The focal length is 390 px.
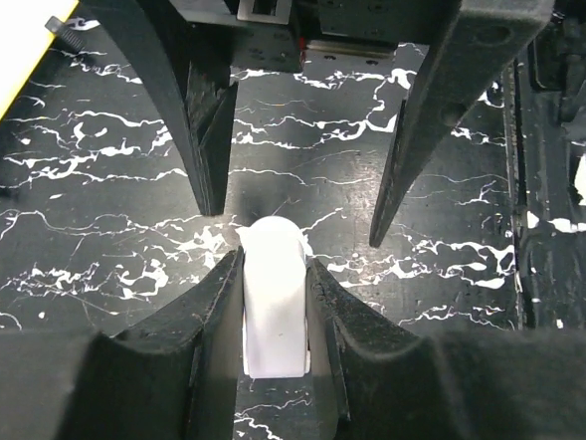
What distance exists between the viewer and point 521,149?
1.225 ft

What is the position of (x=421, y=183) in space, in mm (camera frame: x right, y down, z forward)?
(117, -33, 360)

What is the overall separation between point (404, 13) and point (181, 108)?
8.7cm

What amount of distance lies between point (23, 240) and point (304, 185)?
251 mm

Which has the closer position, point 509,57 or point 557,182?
point 509,57

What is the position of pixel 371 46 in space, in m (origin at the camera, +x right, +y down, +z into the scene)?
(0.035, -0.077, 0.174)

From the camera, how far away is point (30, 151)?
340 mm

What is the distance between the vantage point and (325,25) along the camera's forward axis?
0.140m

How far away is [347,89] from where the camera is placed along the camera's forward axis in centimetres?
36.9

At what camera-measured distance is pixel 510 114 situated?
1.236ft

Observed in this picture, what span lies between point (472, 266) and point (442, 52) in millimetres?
281

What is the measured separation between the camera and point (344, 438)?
2.78 inches

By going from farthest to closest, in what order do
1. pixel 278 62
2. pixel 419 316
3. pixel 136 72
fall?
pixel 419 316 > pixel 278 62 > pixel 136 72

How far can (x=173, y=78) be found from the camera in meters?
0.141

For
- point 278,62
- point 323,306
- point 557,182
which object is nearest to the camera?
point 323,306

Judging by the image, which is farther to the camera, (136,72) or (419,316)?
(419,316)

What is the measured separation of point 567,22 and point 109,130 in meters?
0.448

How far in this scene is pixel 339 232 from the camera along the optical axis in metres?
0.348

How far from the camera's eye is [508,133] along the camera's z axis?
374mm

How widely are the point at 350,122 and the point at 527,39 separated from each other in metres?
0.265

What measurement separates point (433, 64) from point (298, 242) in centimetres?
7.1

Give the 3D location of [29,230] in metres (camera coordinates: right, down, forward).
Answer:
(-0.230, 0.009, 0.330)

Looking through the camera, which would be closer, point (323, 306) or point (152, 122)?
point (323, 306)
